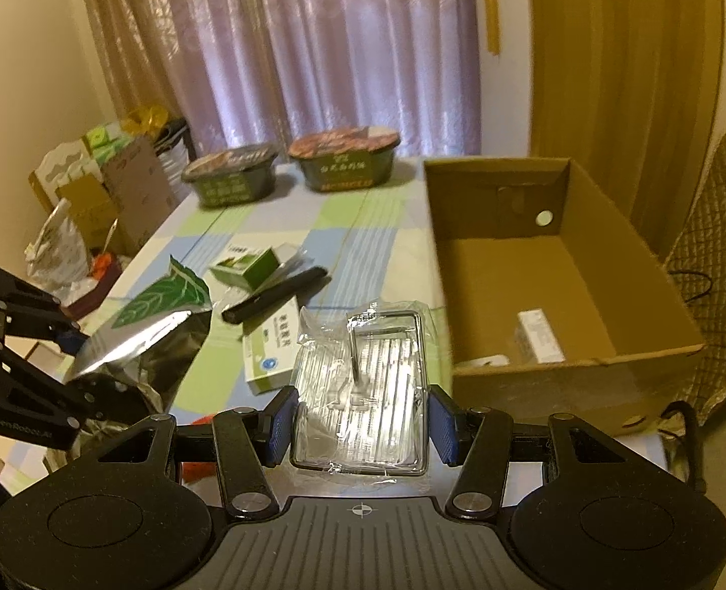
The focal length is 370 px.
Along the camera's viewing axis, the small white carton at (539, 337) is 0.343 m out.
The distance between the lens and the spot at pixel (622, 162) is 0.678 m.
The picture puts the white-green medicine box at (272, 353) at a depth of 0.399 m.
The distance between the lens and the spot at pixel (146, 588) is 0.032 m.
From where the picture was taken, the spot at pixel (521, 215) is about 0.504 m away.
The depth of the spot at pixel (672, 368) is 0.210 m.
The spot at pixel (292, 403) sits 0.126 m from the camera.
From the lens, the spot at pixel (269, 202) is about 0.707 m away.
